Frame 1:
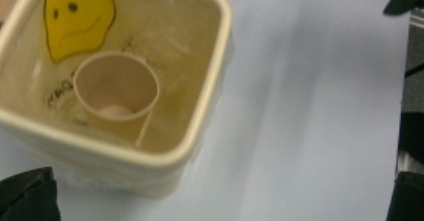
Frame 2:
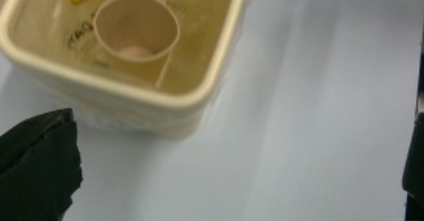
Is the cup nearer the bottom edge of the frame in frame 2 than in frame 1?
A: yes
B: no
B

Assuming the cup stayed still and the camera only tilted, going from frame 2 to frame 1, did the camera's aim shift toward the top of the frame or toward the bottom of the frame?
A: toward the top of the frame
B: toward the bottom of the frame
A

